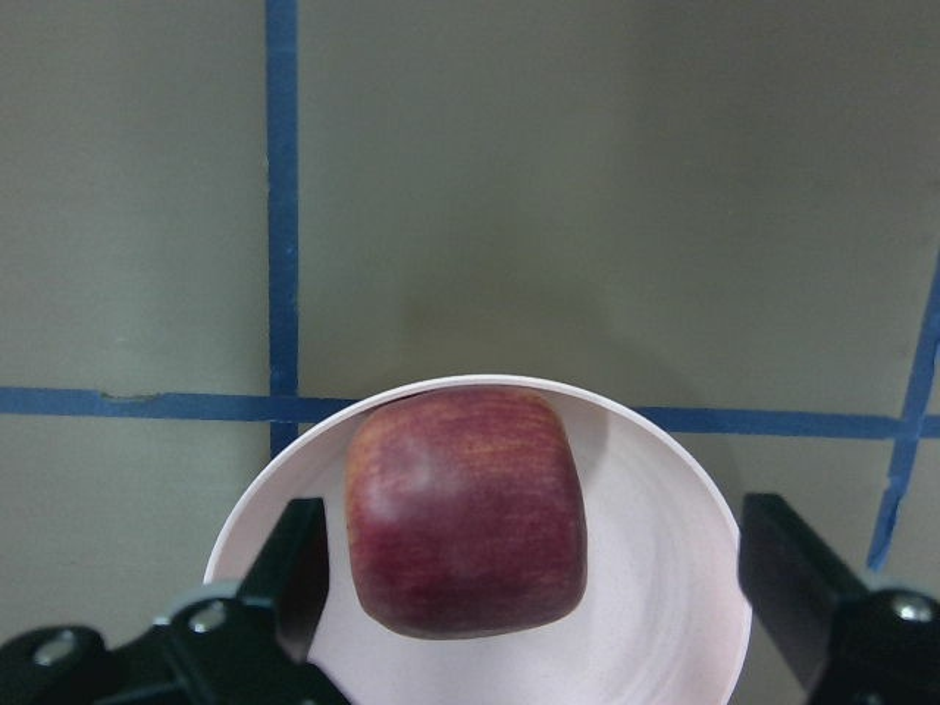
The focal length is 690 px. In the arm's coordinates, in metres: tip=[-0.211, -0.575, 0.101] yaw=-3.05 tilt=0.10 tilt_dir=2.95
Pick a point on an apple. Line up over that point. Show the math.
Apple: at (467, 529)
Going straight down, the gripper lands at: (519, 476)
Offset right in the picture ≈ -0.014 m
Offset up in the picture ≈ -0.013 m
Picture right, in the arm's axes = (cos(yaw), sin(yaw)) = (cos(-3.05), sin(-3.05)) = (-0.996, -0.091)
Picture up, in the arm's axes = (-sin(yaw), cos(yaw)) = (0.091, -0.996)
Move = offset right × picture right + offset up × picture up = -0.014 × (-0.996, -0.091) + (-0.013) × (0.091, -0.996) = (0.013, 0.014) m
New position = tip + move = (-0.211, -0.575) + (0.013, 0.014) = (-0.198, -0.561) m
Distance to move = √(0.013² + 0.014²) = 0.019 m
Lined up before moving (within 0.02 m)? 0.019 < 0.02, so yes
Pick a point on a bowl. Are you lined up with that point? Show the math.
Bowl: at (657, 630)
Going straight down, the gripper lands at: (519, 476)
Offset right in the picture ≈ 0.063 m
Offset up in the picture ≈ -0.099 m
Picture right, in the arm's axes = (cos(yaw), sin(yaw)) = (cos(-3.05), sin(-3.05)) = (-0.996, -0.091)
Picture up, in the arm's axes = (-sin(yaw), cos(yaw)) = (0.091, -0.996)
Move = offset right × picture right + offset up × picture up = 0.063 × (-0.996, -0.091) + (-0.099) × (0.091, -0.996) = (-0.072, 0.093) m
New position = tip + move = (-0.211, -0.575) + (-0.072, 0.093) = (-0.283, -0.482) m
Distance to move = √((-0.072)² + 0.093²) = 0.118 m
Lined up (within 0.02 m)? 0.118 ≥ 0.02, so no
